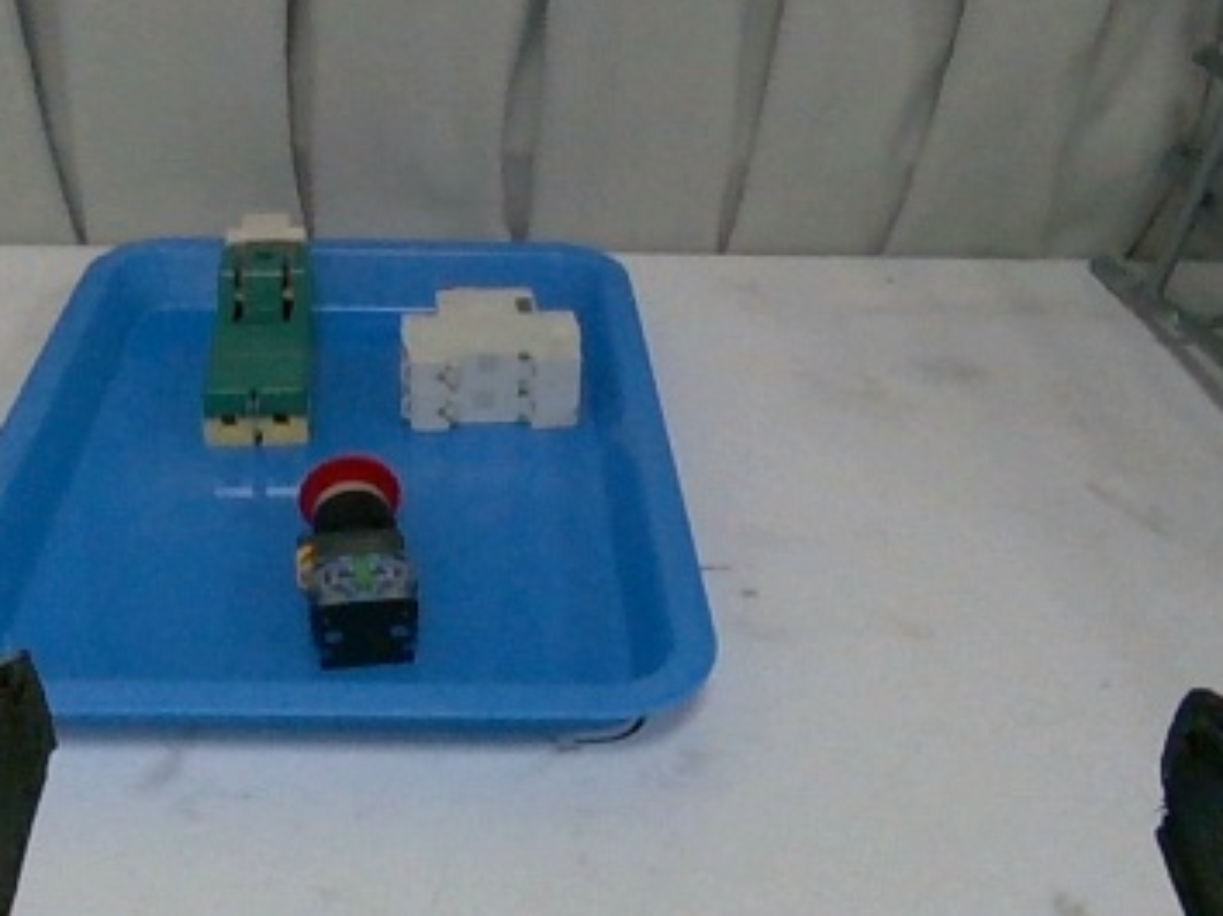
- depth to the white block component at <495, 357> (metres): 0.60
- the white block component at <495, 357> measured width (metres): 0.08
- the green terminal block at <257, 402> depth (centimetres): 58
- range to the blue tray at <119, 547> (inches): 21
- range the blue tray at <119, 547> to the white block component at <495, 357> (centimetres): 18
